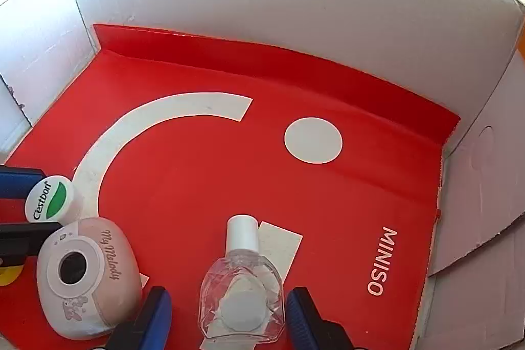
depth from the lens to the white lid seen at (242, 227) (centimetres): 13
